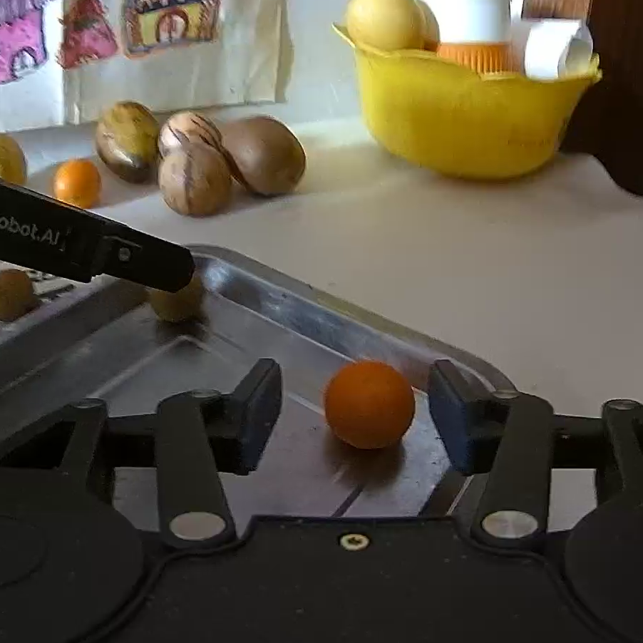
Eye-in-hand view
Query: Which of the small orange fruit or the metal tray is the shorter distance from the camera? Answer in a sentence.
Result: The closer one is the small orange fruit.
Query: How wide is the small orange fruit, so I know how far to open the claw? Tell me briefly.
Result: Close to 3.2 cm.
